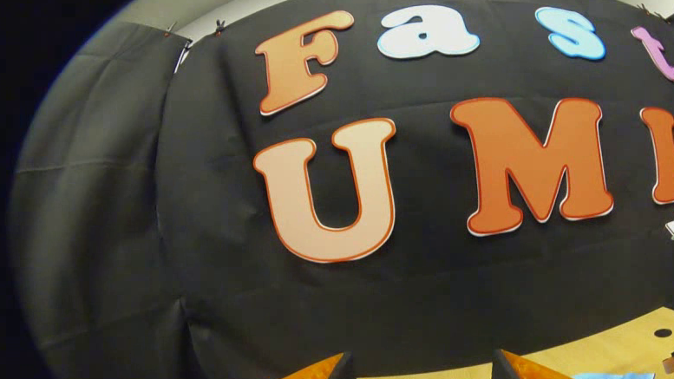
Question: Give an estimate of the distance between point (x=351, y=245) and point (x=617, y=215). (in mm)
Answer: 641 mm.

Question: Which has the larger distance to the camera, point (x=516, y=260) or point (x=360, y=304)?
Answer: Point (x=360, y=304).

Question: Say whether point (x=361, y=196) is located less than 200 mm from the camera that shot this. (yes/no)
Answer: No.

